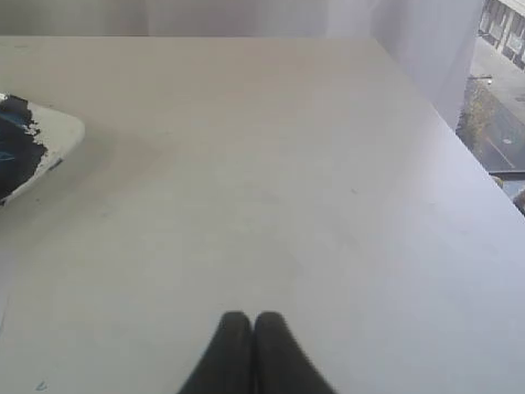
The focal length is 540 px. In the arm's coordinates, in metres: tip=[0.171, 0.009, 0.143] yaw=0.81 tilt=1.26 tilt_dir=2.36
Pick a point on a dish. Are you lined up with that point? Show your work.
Dish: at (57, 138)
Going straight down, the gripper lands: below the picture
Error right in the picture ≈ -0.139 m
Error up in the picture ≈ 0.312 m
Picture right, in the arm's axes = (cos(yaw), sin(yaw)) = (cos(0.81), sin(0.81)) = (0.689, 0.724)
Picture up, in the arm's axes = (-sin(yaw), cos(yaw)) = (-0.724, 0.689)
Move = error right × picture right + error up × picture up = -0.139 × (0.689, 0.724) + 0.312 × (-0.724, 0.689) = (-0.322, 0.114) m
Target = tip + move = (0.171, 0.009) + (-0.322, 0.114) = (-0.151, 0.123) m
Length of the move = √((-0.322)² + 0.114²) = 0.342 m
Lined up (within 0.02 m)? 0.342 ≥ 0.02, so no
